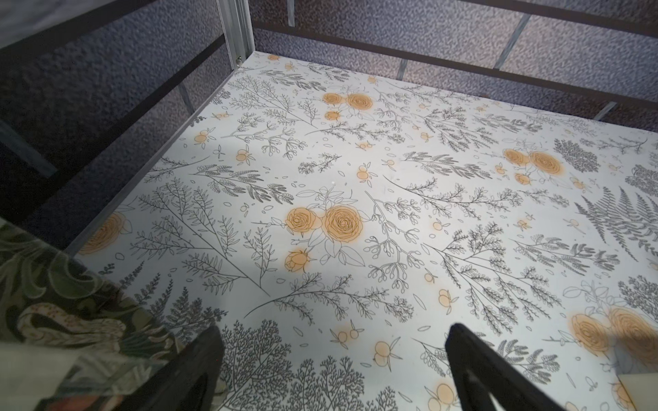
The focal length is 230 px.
In which direction and by how much should the end effector translate sideways to align with the floral cloth near 353,211, in centimetres? Return JSON. Positive means right.
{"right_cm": 2.2}
Estimate how much forward motion is left before the fingertips draw even with the floral cloth near 353,211. In centimetres, please. Return JSON.
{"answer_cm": 14.6}
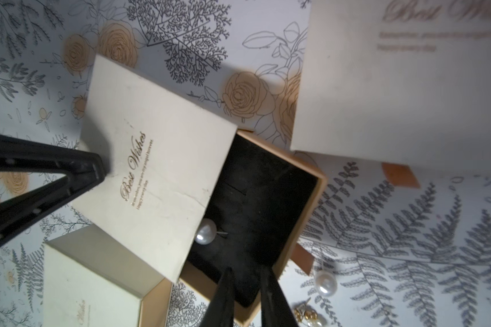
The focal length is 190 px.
In which direction and by how much should the end effector translate sideways to align with the pearly round earring near 205,235, in centimetres? Return JSON. Positive means right.
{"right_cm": -2.3}
Estimate how much forward motion is left before the fingertips draw even with the pearly round earring near 205,235. In centimetres, please. Return JSON.
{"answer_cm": 1.9}
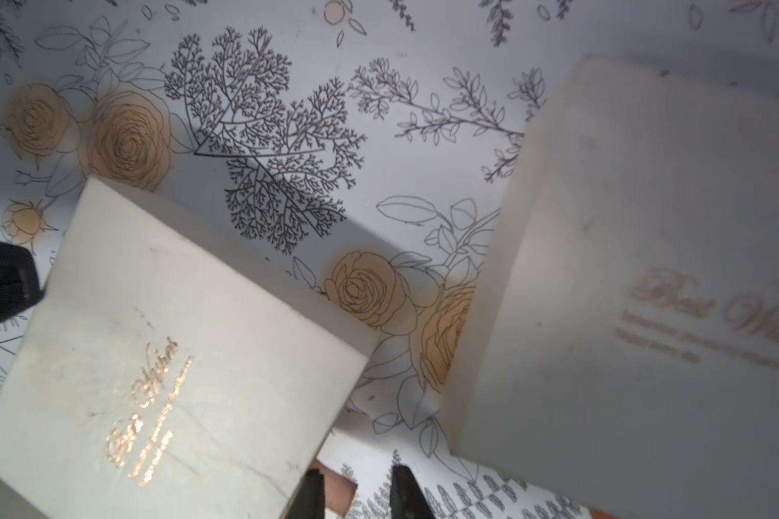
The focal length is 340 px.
In which direction and by how much should the end effector translate sideways to align with the cream box near 640,382, in centimetres? Return JSON. Positive means right.
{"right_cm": 6.4}
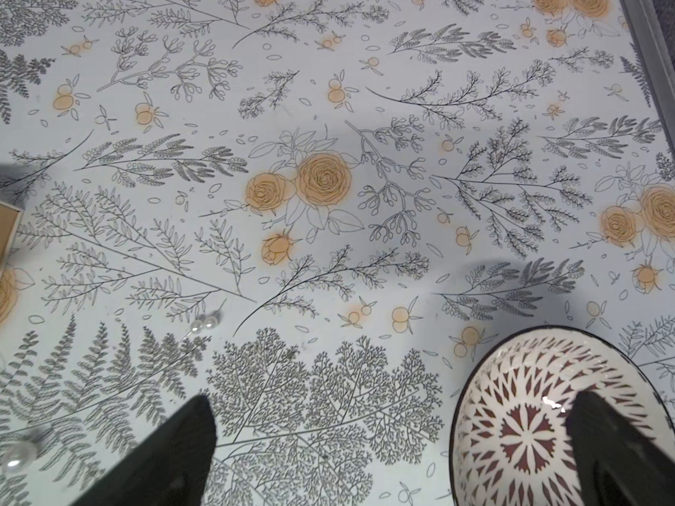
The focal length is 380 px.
In which direction and by how much should the end effector translate sideways to align with the patterned dish near 513,460, in centimetres? Return JSON. Use signs: + is right.
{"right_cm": 7.2}
